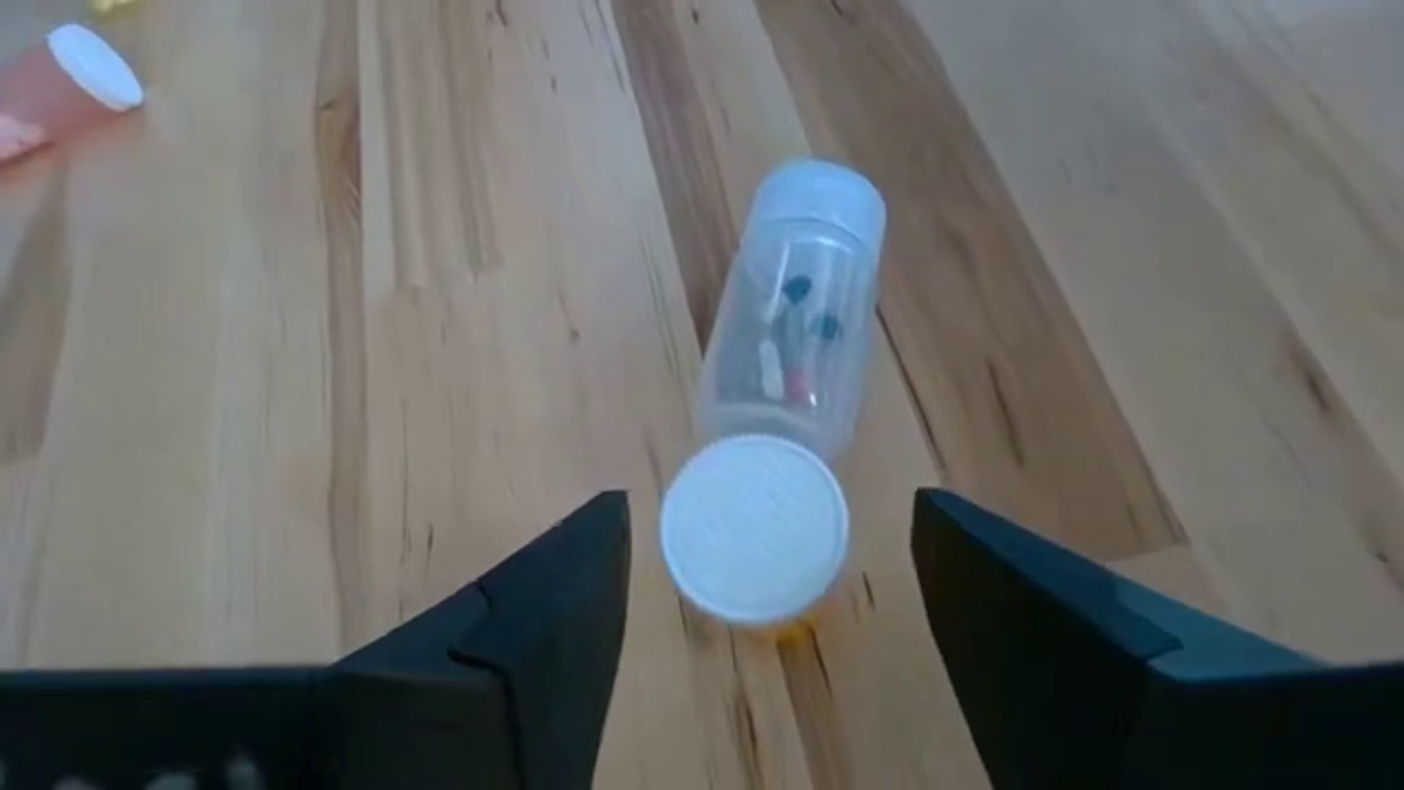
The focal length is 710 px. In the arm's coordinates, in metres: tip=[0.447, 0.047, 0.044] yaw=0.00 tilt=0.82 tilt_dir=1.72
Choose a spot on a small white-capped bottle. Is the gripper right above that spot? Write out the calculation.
Small white-capped bottle: at (753, 518)
Where the gripper would land: (783, 516)
Error right in the image ≈ -0.003 m
Error up in the image ≈ -0.004 m
Image right, in the arm's axes = (cos(yaw), sin(yaw)) = (cos(0.00), sin(0.00)) = (1.000, 0.000)
Image up, in the arm's axes = (-sin(yaw), cos(yaw)) = (0.000, 1.000)
Move = error right × image right + error up × image up = -0.003 × (1.000, 0.000) + (-0.004) × (0.000, 1.000) = (-0.003, -0.004) m
New position = tip + move = (0.447, 0.047) + (-0.003, -0.004) = (0.444, 0.043) m
Length of the move = √((-0.003)² + (-0.004)²) = 0.005 m
Lined up (within 0.02 m)? 0.005 < 0.02, so yes
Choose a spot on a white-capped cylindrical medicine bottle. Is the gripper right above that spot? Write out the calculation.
White-capped cylindrical medicine bottle: at (797, 314)
Where the gripper would land: (783, 516)
Error right in the image ≈ 0.003 m
Error up in the image ≈ 0.052 m
Image right, in the arm's axes = (cos(yaw), sin(yaw)) = (cos(0.00), sin(0.00)) = (1.000, 0.000)
Image up, in the arm's axes = (-sin(yaw), cos(yaw)) = (0.000, 1.000)
Move = error right × image right + error up × image up = 0.003 × (1.000, 0.000) + 0.052 × (0.000, 1.000) = (0.003, 0.052) m
New position = tip + move = (0.447, 0.047) + (0.003, 0.052) = (0.450, 0.099) m
Length of the move = √(0.003² + 0.052²) = 0.052 m
Lined up (within 0.02 m)? 0.052 ≥ 0.02, so no
